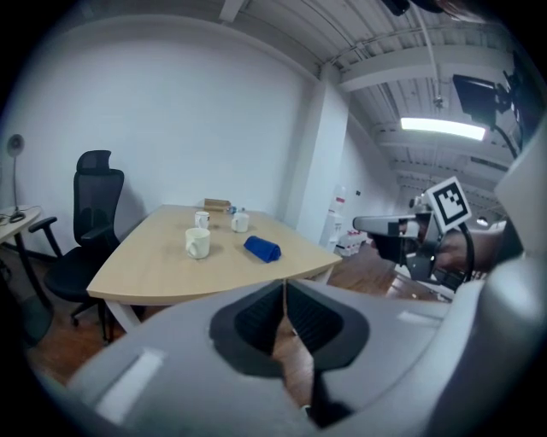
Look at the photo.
[request] Which object, point column 377, row 273 or point column 313, row 224, has more distance to the camera?
[reply] point column 377, row 273
[request] Find the distance between point column 227, row 190 and the camera. (Unit: m) Digits only.
[reply] 1.15
[request] Is it point column 278, row 134 or point column 325, row 182 that's farther from the camera?
[reply] point column 325, row 182
[request] What's the camera depth reading for point column 352, row 248 (m)? Digits only.
[reply] 2.50
[request] Find the real distance, not the image one, between point column 325, row 182 and point column 352, row 248. (Unit: m) Digits only.
[reply] 1.83
